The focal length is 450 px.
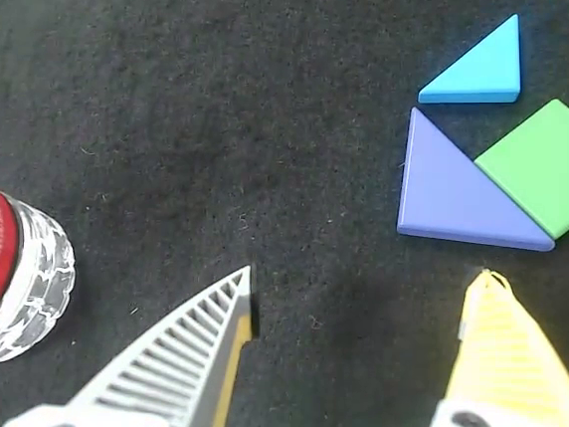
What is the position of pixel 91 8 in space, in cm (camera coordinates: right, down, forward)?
(-9.7, -10.3, 22.4)

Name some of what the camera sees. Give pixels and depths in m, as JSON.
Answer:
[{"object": "purple triangle", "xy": [448, 201], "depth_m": 0.148}, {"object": "blue triangle", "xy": [482, 67], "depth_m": 0.162}, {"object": "green square", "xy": [547, 166], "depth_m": 0.145}]

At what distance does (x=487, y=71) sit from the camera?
16.1 cm

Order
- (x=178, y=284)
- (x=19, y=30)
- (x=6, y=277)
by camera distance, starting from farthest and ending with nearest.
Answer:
1. (x=19, y=30)
2. (x=178, y=284)
3. (x=6, y=277)

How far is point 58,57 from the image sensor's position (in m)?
0.217

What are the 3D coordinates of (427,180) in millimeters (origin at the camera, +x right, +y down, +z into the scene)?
(47, -11, 151)

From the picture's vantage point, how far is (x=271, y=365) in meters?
0.153

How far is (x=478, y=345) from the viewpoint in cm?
10.0

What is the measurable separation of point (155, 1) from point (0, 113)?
91 millimetres

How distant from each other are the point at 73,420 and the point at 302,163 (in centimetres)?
12.1

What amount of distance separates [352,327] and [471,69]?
101 millimetres

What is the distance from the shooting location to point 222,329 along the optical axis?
10.1cm

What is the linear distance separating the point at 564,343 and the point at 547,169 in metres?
0.053

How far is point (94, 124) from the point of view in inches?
7.86

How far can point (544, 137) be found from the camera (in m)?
0.148

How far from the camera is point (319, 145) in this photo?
17.5 centimetres

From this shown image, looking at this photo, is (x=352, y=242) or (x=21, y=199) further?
(x=21, y=199)
